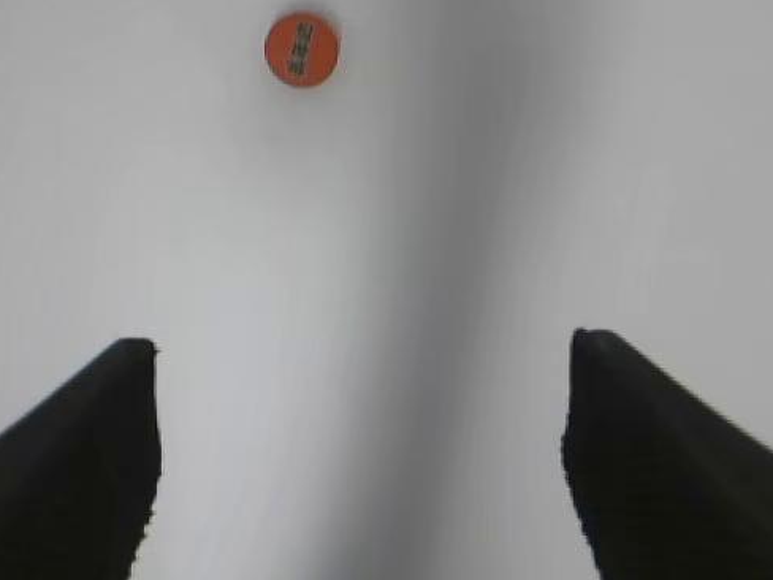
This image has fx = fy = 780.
Q: How far forward until the jaws are level with the cap at [301, 49] (millimetres)? No need to be exact. Just the number.
A: 204
Q: how much sideways and how much vertical for the gripper to target the cap at [301, 49]
In millimetres, please. No need to be exact.
A: 22 left and 14 up
